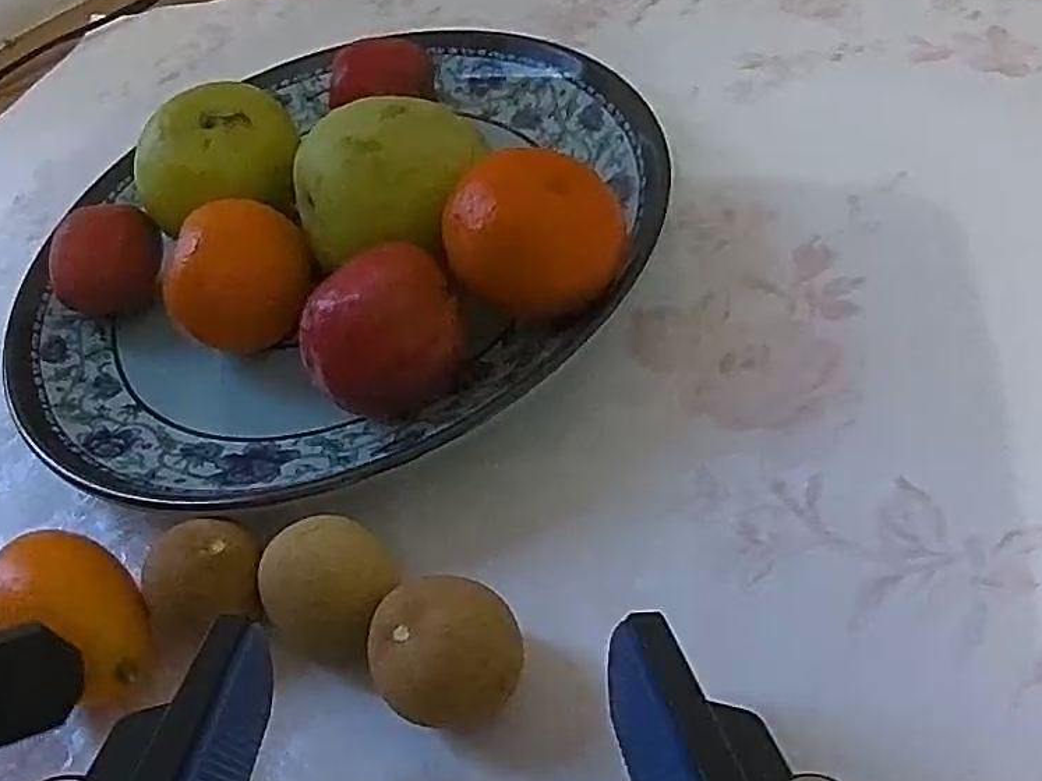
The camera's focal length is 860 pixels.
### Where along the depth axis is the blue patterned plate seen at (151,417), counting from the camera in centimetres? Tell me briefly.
19.3 cm.

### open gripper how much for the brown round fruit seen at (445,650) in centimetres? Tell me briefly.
2.4 cm wide.

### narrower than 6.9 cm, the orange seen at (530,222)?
yep

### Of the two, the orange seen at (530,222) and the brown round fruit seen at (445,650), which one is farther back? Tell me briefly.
The orange is farther.

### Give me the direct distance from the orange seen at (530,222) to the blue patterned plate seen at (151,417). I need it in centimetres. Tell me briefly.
I'd say 9.9 cm.

